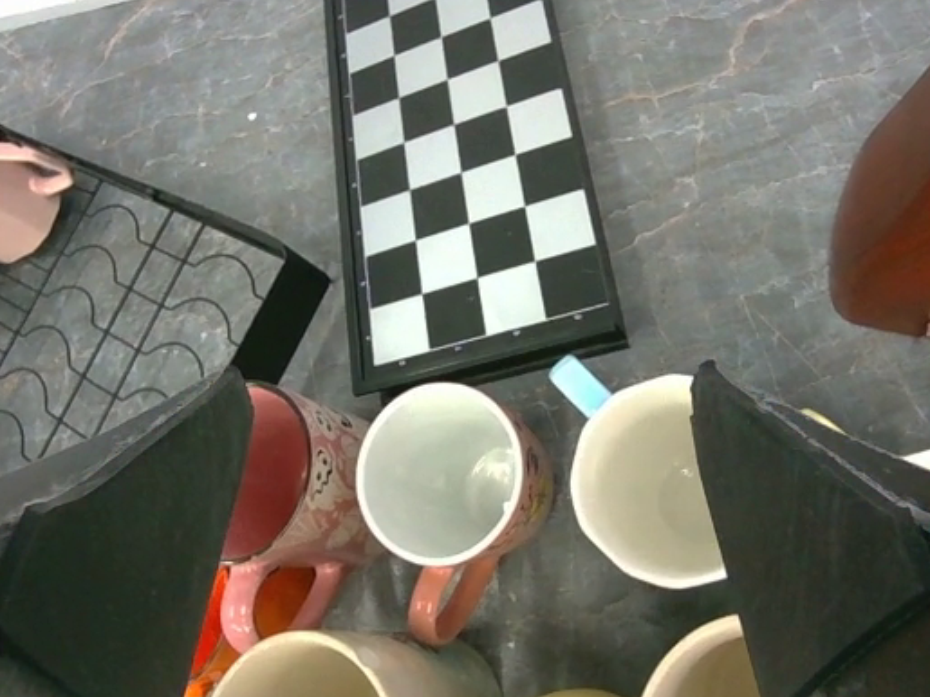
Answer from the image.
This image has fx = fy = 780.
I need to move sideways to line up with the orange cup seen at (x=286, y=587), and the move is 3.8 in left.
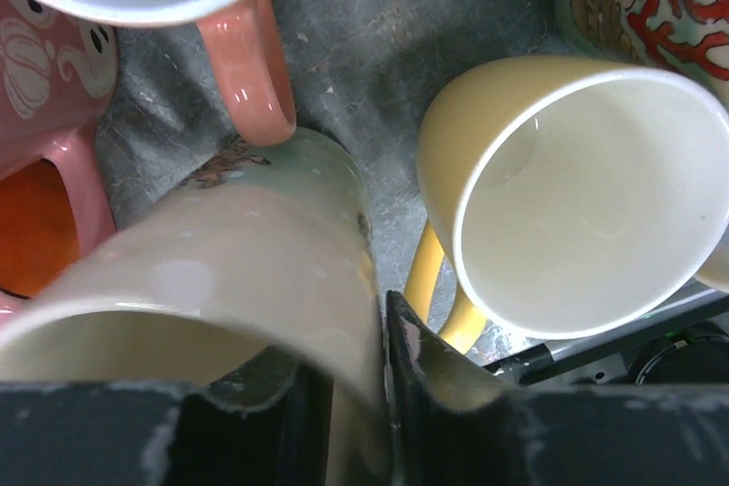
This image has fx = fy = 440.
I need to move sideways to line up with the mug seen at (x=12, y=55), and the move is 3.5 in left.
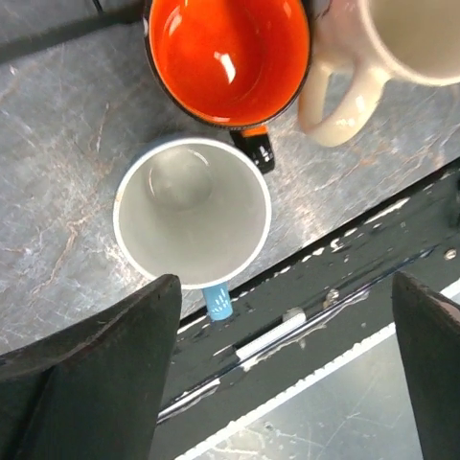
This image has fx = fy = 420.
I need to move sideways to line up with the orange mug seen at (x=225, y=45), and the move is 1.6 in left.
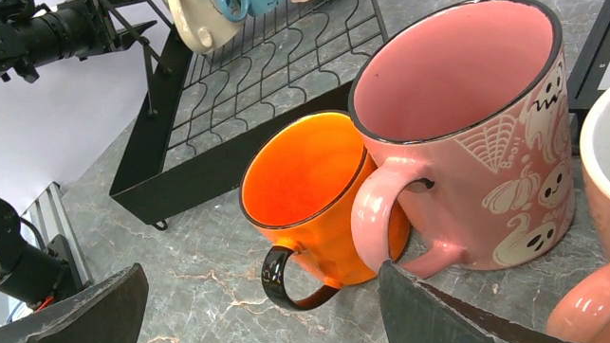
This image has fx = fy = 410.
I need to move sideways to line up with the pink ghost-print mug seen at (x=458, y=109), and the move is 4.3 in right.
